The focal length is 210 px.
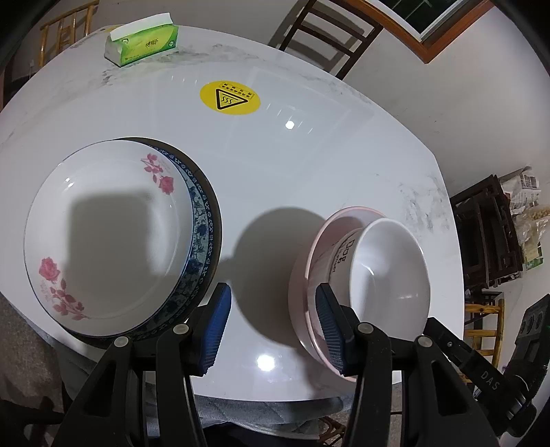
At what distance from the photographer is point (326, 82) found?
1.393 feet

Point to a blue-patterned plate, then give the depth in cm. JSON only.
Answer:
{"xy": [201, 220], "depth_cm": 17.9}

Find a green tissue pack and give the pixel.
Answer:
[142,41]

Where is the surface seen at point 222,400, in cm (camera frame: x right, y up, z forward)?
(-5.7, -18.5, 17.5)

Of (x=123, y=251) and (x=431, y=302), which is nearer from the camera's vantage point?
(x=123, y=251)

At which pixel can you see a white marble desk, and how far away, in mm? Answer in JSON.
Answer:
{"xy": [309, 165], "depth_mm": 284}

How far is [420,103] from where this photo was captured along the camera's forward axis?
2.940 ft

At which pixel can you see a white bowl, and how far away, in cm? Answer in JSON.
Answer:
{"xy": [391, 272], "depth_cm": 18.6}

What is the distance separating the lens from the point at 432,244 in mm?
369

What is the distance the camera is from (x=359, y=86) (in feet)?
3.03

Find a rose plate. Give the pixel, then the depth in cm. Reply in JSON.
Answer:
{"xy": [106, 234], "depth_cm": 15.1}

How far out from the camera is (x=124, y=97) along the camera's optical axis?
0.21 meters

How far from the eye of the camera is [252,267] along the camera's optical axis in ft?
0.68

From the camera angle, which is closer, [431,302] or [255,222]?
[255,222]

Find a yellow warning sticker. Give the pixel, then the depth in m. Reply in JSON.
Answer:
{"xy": [229, 98], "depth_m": 0.274}

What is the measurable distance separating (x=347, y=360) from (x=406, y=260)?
152 mm

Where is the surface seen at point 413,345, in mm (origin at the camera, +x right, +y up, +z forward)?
(56, -45, 63)

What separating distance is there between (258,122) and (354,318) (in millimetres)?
282

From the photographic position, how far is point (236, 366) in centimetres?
16.7

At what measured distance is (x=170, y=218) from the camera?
0.556ft

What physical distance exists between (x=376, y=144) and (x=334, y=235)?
1.132 feet

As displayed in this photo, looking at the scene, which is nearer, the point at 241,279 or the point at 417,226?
the point at 241,279

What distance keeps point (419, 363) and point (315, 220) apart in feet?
0.70
